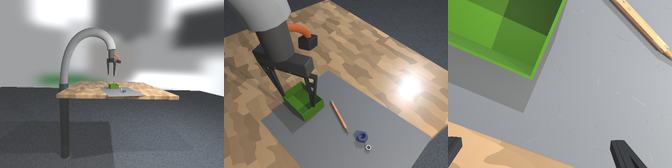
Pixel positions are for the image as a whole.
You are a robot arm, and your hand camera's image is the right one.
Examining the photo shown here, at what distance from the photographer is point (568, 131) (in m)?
0.256

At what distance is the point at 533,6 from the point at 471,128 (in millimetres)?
140

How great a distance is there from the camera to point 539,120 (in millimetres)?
253

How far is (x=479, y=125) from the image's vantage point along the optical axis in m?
0.257

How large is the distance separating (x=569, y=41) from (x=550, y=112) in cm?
7.4

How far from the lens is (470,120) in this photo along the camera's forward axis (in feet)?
0.837

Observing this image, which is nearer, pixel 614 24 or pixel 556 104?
pixel 614 24

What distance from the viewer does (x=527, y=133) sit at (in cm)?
25.8

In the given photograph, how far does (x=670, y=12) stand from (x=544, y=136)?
0.559ft

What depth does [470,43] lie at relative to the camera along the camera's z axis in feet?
0.711

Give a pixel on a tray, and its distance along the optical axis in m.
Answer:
(492, 28), 0.226 m

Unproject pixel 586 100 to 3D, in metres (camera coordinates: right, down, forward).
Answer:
(0.027, 0.016, 0.246)

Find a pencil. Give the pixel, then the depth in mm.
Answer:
[644, 28], 218 mm

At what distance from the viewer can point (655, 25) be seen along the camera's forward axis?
22.4cm

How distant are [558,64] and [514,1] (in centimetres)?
6.9

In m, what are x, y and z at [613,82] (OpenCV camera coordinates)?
(0.052, -0.001, 0.240)

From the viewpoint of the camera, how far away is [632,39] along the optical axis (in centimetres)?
22.8
